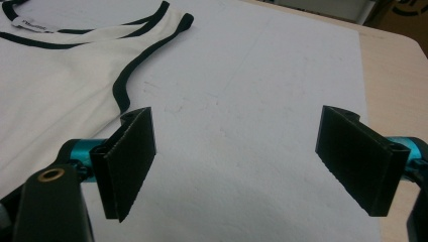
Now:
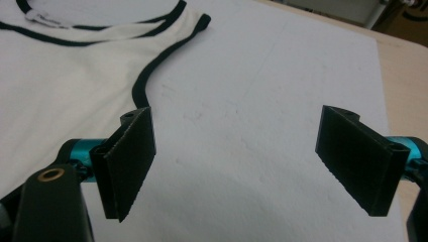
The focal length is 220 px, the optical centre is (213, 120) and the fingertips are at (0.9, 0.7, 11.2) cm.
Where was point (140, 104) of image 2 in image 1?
[121, 100]
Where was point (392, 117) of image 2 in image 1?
[373, 104]
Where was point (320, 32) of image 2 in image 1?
[303, 27]
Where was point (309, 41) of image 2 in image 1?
[292, 36]
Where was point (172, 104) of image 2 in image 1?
[153, 99]
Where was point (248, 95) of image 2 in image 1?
[229, 87]
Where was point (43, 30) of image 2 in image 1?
[29, 35]
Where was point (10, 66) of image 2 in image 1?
out of view
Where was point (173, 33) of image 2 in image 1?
[155, 32]
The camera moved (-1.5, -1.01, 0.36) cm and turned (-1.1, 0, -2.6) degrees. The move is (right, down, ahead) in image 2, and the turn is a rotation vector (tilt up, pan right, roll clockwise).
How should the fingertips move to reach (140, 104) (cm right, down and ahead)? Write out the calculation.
In image 1: (121, 100)
Lens distortion: small
With the camera's turn undone = (121, 100) rotated by (1.1, 0, 2.6) degrees = (122, 92)
Shift in x = 122 - 140 = -18 px
Pixels from centre = 122 - 213 = -91 px
Depth = (focal length × move right - pixels from centre × move ahead) / shift = (220 × (-1.5) - (-91) × 0.36) / (-18) = (-330 - (-32.76)) / (-18) = -297.24 / (-18) = 16.5 cm
Right of the camera = (x - centre x) × depth / focal length = (140 - 213) × 16.5 / 220 = -5.5 cm
Down from the camera = (y - centre y) × depth / focal length = (104 - 120) × 16.5 / 220 = -1.2 cm
From the fingertips = (right, down, depth) - fingertips = (-5.5, -1.2, 16.5) - (0.9, 0.7, 11.2) = (-6.4, -1.9, 5.3) cm
If I closed now, would that point be between the fingertips? no
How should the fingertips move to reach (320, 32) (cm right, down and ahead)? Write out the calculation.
In image 1: (303, 27)
Lens distortion: small
With the camera's turn undone = (303, 27) rotated by (1.1, 0, 2.6) degrees = (308, 26)
Shift in x = 308 - 320 = -12 px
Pixels from centre = 308 - 213 = 95 px
Depth = (focal length × move right - pixels from centre × move ahead) / shift = (220 × (-1.5) - 95 × 0.36) / (-12) = (-330 - 34.2) / (-12) = -364.2 / (-12) = 30.3 cm
Right of the camera = (x - centre x) × depth / focal length = (320 - 213) × 30.3 / 220 = 14.7 cm
Down from the camera = (y - centre y) × depth / focal length = (32 - 120) × 30.3 / 220 = -12.1 cm
From the fingertips = (right, down, depth) - fingertips = (14.7, -12.1, 30.3) - (0.9, 0.7, 11.2) = (13.8, -12.8, 19.1) cm
If I closed now, would that point be between the fingertips? no
